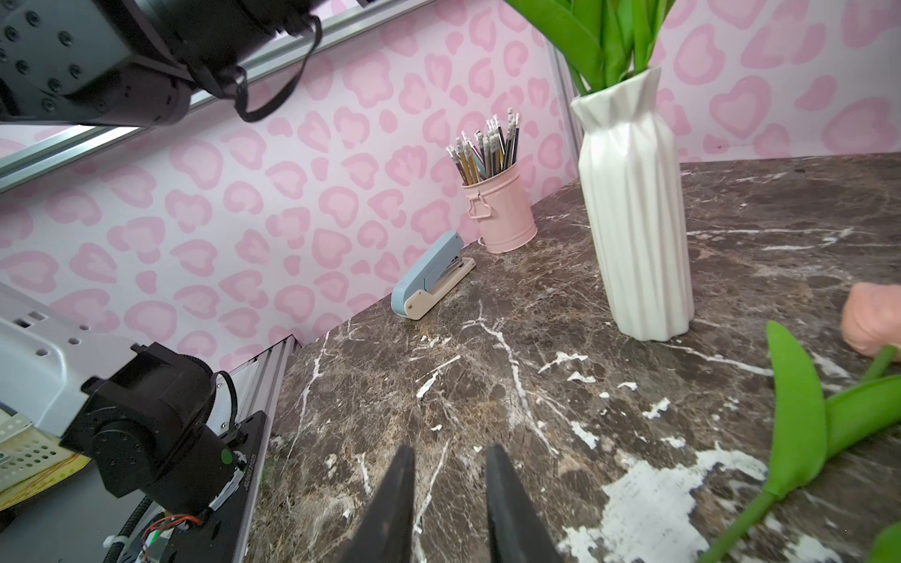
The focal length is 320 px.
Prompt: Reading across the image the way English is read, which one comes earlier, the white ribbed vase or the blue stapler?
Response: the blue stapler

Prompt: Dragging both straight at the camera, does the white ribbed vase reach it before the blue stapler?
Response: yes

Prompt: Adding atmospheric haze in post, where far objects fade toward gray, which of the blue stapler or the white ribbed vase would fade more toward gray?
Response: the blue stapler

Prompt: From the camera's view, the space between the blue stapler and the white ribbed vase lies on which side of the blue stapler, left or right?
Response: right

